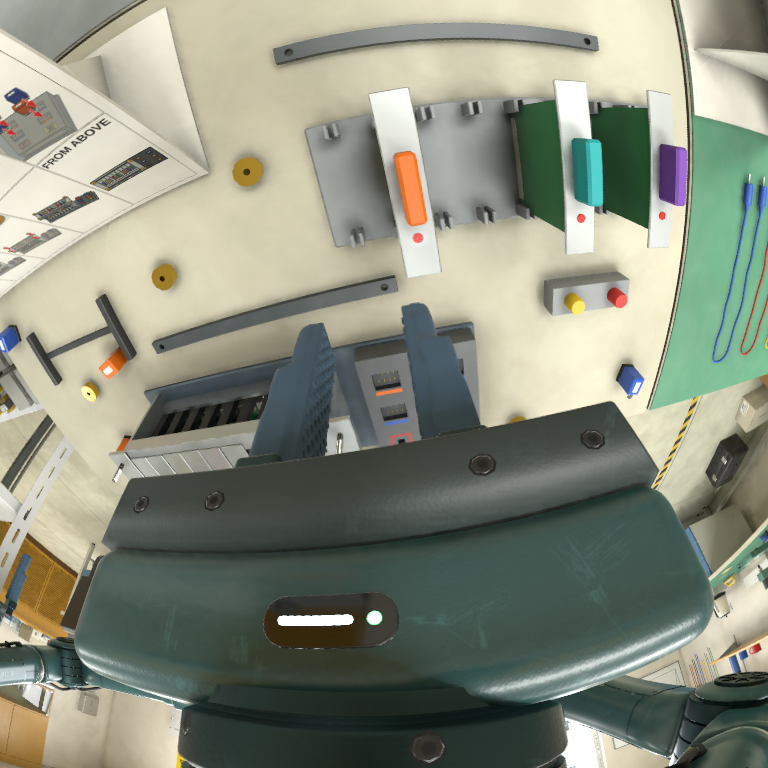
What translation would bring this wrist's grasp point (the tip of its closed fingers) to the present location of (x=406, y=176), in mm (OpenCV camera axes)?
(20, -96, 34)

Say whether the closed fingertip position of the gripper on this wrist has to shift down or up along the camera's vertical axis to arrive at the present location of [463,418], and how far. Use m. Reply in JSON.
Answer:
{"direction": "down", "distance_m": 0.029}

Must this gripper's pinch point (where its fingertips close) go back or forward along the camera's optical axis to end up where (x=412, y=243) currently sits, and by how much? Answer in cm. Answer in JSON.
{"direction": "forward", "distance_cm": 8.1}

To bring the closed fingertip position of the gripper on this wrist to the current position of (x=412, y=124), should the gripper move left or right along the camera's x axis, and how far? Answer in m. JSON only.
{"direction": "right", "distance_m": 0.024}

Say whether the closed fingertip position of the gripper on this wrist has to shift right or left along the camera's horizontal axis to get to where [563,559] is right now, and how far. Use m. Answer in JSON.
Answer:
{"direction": "right", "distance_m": 0.031}

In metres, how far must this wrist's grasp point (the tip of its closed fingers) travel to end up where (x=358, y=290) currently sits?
0.224

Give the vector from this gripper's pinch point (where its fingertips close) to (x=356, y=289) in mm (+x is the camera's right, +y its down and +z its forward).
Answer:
(-20, -74, 210)

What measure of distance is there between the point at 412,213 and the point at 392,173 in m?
0.034

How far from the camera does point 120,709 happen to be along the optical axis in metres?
2.892

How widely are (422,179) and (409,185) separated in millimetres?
25

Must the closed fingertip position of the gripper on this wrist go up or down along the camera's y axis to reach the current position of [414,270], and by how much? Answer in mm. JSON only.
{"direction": "up", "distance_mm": 57}

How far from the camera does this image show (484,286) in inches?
14.61

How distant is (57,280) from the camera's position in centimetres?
32.7

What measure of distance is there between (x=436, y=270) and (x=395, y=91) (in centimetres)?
12.4

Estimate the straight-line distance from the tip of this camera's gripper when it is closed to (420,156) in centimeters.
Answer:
13.1

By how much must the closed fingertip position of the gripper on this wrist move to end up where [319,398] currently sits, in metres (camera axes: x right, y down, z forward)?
(-0.014, 0.025, -0.030)

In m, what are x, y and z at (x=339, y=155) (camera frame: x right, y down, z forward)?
(-0.039, -0.202, 0.282)

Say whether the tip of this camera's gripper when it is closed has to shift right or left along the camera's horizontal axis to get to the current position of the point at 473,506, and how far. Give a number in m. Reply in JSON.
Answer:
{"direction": "right", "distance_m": 0.021}

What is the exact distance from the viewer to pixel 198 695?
0.115 feet

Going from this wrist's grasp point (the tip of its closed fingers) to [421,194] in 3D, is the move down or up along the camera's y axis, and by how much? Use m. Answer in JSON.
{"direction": "up", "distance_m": 0.088}
